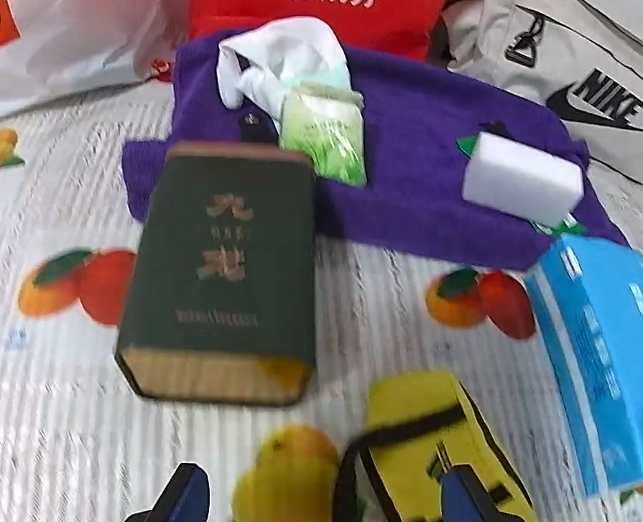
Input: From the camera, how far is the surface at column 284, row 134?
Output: 277mm
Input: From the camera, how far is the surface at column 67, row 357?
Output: 202mm
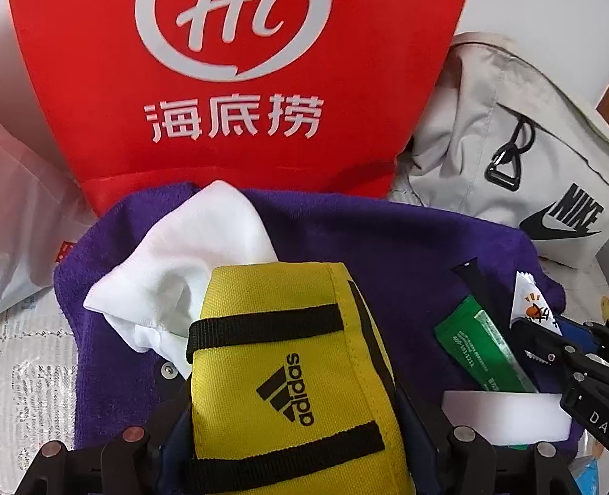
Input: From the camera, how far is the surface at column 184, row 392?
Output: 87mm
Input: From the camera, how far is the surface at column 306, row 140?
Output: 174mm
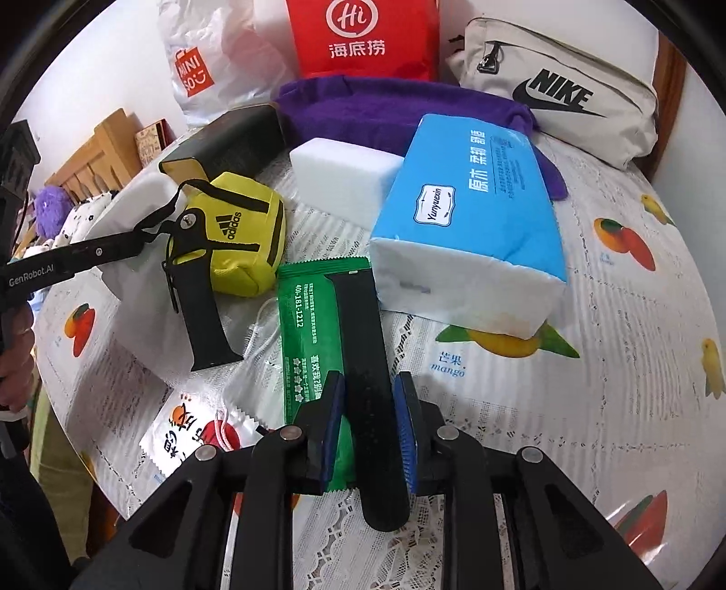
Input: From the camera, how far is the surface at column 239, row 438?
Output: 117mm
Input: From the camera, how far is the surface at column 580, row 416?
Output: 109mm
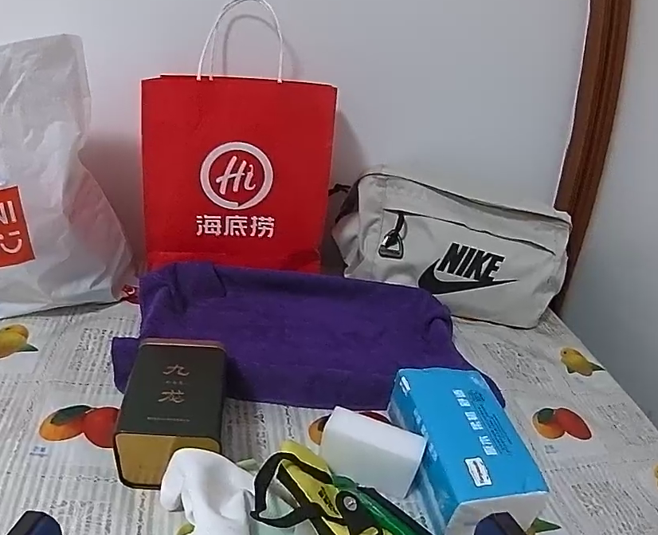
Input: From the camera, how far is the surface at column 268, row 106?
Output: 550mm
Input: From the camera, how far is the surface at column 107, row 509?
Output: 306mm
